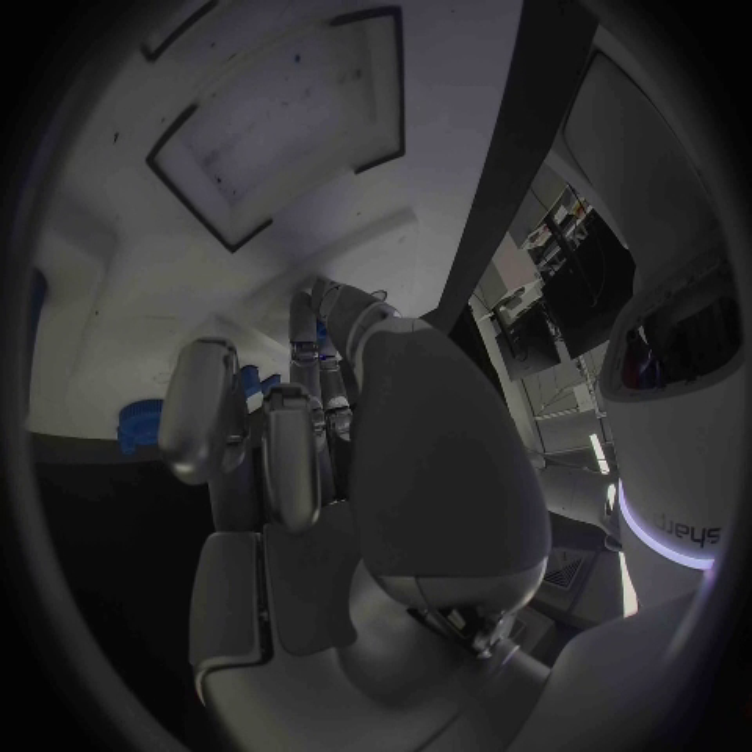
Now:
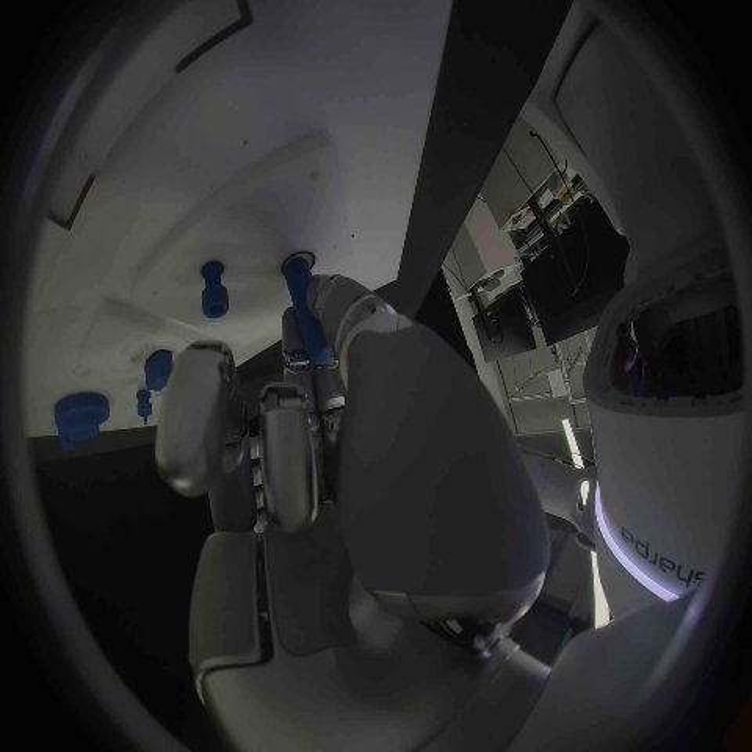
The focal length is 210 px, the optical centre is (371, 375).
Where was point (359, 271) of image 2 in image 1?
[412, 303]
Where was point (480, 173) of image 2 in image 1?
[506, 220]
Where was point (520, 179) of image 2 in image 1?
[536, 198]
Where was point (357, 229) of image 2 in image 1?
[417, 271]
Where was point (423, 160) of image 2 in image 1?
[468, 219]
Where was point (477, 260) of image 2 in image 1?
[498, 280]
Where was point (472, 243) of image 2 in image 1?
[492, 264]
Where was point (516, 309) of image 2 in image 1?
[539, 327]
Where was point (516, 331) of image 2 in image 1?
[540, 349]
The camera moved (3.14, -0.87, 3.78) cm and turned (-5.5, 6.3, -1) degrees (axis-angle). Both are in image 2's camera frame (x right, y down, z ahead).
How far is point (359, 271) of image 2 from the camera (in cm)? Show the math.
In image 1: (412, 303)
Lens distortion: too large to triangulate
Depth by eye ≈ 17.6 cm
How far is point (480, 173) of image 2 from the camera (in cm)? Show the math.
In image 1: (506, 220)
Lens distortion: too large to triangulate
Depth by eye ≈ 11.8 cm
